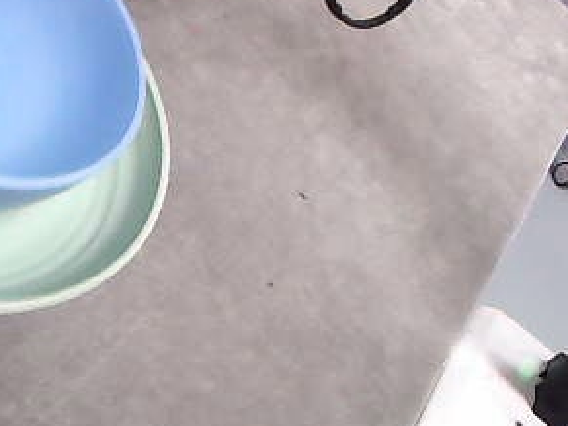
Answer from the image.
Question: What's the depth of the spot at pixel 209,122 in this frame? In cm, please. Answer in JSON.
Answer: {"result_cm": 54.0}

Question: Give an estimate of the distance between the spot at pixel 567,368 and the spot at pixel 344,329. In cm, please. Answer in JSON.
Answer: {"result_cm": 13.7}

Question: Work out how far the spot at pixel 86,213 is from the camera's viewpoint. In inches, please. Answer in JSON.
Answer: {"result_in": 15.4}

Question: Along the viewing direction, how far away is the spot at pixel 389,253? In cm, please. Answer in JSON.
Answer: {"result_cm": 55.9}

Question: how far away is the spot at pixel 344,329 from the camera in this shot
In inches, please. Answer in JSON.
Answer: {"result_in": 19.5}

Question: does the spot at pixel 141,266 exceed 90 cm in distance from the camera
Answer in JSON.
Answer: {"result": false}

